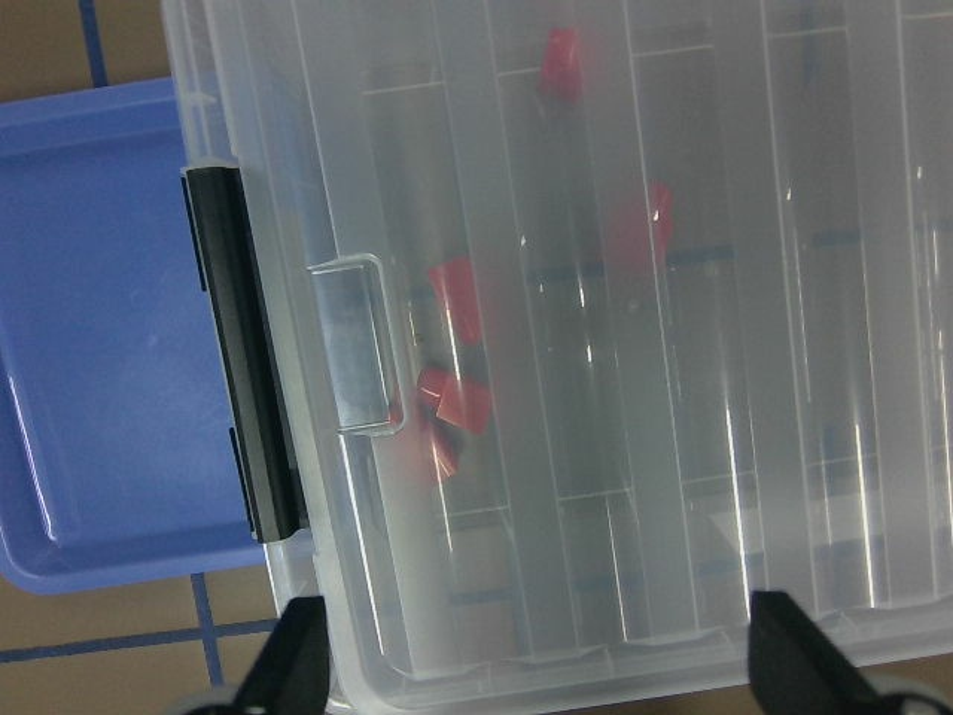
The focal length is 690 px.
does the tool need to go right to center on the red block at [465, 316]
True or false? Answer: false
What forward advance puts the fingertips level with the red block at [465, 316]? Answer: ~11.9 cm
